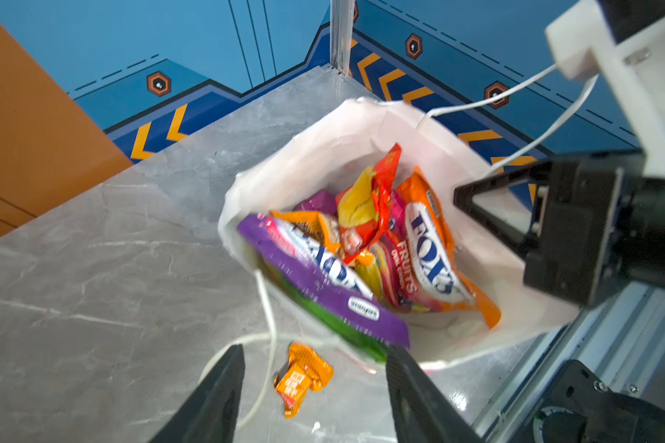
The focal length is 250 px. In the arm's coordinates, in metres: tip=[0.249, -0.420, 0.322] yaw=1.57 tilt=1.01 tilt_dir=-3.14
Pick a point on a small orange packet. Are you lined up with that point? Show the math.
Small orange packet: at (302, 377)
Spot straight below the gripper: (315, 372)
Gap right in the picture ~ -0.018 m
Gap up in the picture ~ -0.006 m
Picture right, in the arm's axes = (cos(yaw), sin(yaw)) = (cos(1.57), sin(1.57)) = (0.001, 1.000)
Picture up, in the arm's axes = (-sin(yaw), cos(yaw)) = (-1.000, 0.001)
Move = gap right * picture right + gap up * picture up = -0.018 * (0.001, 1.000) + (-0.006) * (-1.000, 0.001) = (0.006, -0.018) m
New position = tip + move = (0.249, -0.420) + (0.006, -0.018) = (0.255, -0.438) m
Length of the move = sqrt(0.006**2 + (-0.018)**2) = 0.019 m
Lined up (within 0.02 m)? 0.019 < 0.02, so yes
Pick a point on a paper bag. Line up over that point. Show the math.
Paper bag: at (316, 153)
Spot straight below the gripper: (315, 372)
Gap right in the picture ~ 0.002 m
Gap up in the picture ~ 0.173 m
Picture right, in the arm's axes = (cos(yaw), sin(yaw)) = (cos(1.57), sin(1.57)) = (0.001, 1.000)
Picture up, in the arm's axes = (-sin(yaw), cos(yaw)) = (-1.000, 0.001)
Move = gap right * picture right + gap up * picture up = 0.002 * (0.001, 1.000) + 0.173 * (-1.000, 0.001) = (-0.173, 0.002) m
New position = tip + move = (0.249, -0.420) + (-0.173, 0.002) = (0.076, -0.418) m
Length of the move = sqrt((-0.173)**2 + 0.002**2) = 0.173 m
Already lined up (within 0.02 m)? 0.173 >= 0.02, so no
